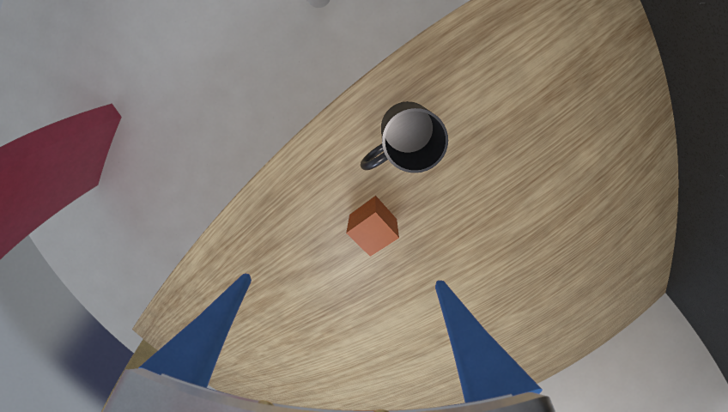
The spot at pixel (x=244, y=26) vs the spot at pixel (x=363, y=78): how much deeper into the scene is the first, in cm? approximately 59.2 centimetres
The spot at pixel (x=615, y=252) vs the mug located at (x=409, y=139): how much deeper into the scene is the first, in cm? approximately 8.1 centimetres
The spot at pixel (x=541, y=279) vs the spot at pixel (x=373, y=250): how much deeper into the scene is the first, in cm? approximately 8.7 centimetres
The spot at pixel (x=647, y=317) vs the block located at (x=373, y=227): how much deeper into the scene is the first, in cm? approximately 17.2 centimetres
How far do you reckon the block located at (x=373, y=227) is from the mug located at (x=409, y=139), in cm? approximately 12.5 centimetres
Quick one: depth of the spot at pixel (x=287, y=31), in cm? approximately 92.5 centimetres
